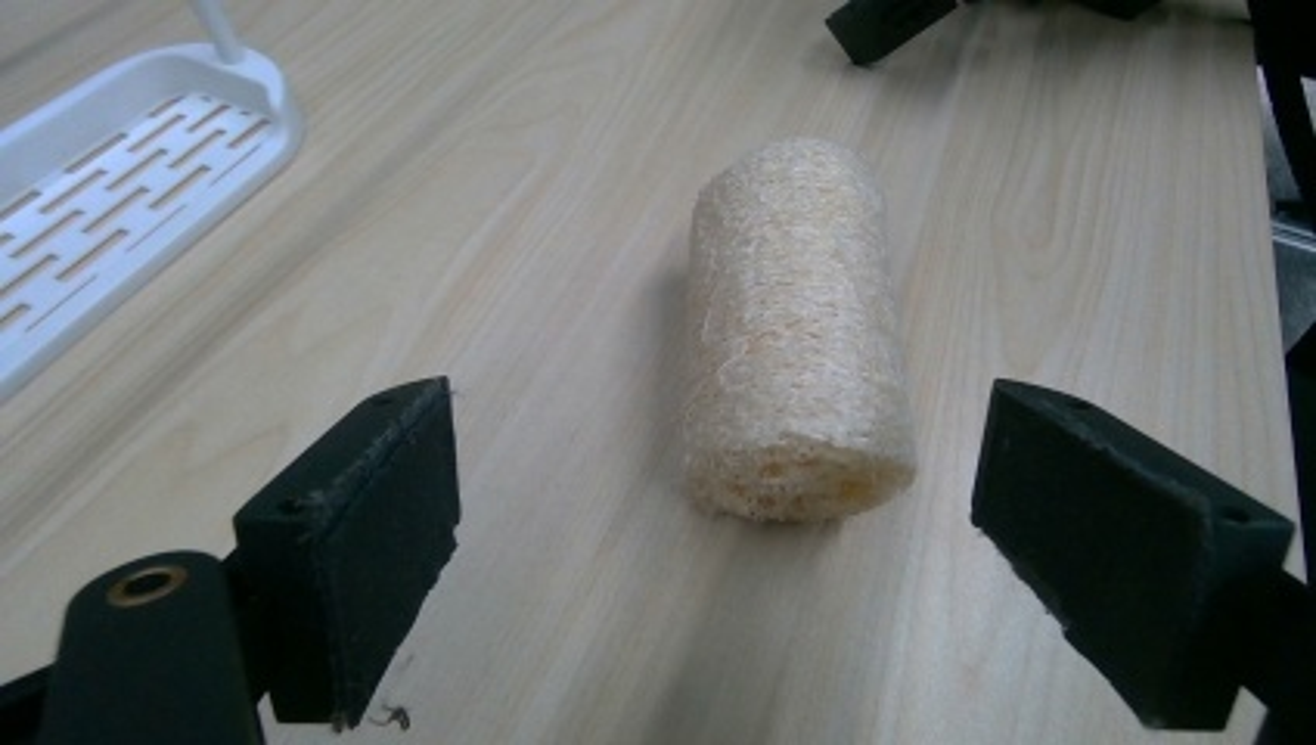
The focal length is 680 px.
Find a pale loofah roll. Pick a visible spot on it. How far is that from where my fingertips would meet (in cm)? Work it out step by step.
Where the fingertips would meet: at (715, 417), depth ≈ 11.4 cm
Pale loofah roll: at (793, 333), depth ≈ 12.9 cm
Ahead = object depth - fingertip depth = 12.9 - 11.4 = 1.5 cm
Right of the fingertips ≈ 1.6 cm
Down from the fingertips ≈ -1.5 cm
Total distance = sqrt(ahead^2 + right^2 + down^2) = sqrt(1.5^2 + 1.6^2 + (-1.5)^2) = 2.7 cm
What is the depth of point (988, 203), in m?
0.220
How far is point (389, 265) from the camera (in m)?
0.197
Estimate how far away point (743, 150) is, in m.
0.231
